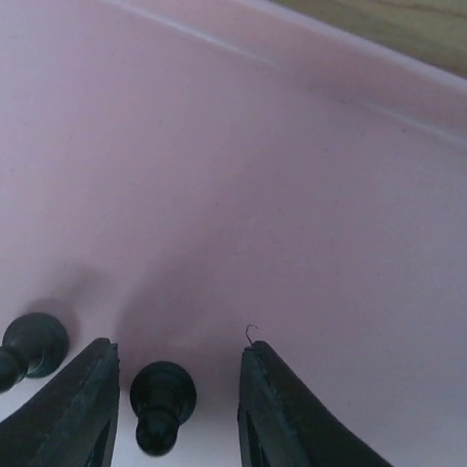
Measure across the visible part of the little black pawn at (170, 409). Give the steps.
Physical size ≈ 1.4 cm
Endpoints: (132, 409), (194, 409)
Size in pixels = 194 - 132 = 62 px
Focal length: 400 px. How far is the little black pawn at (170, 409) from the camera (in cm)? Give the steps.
Distance = focal length * physical size / size in pixels = 400 * 1.4 / 62 = 9.0 cm
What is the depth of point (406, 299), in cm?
9.4
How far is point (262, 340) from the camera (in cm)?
9.6
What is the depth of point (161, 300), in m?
0.098
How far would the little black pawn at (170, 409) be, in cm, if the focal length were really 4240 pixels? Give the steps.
Distance = focal length * physical size / size in pixels = 4240 * 1.4 / 62 = 95.7 cm
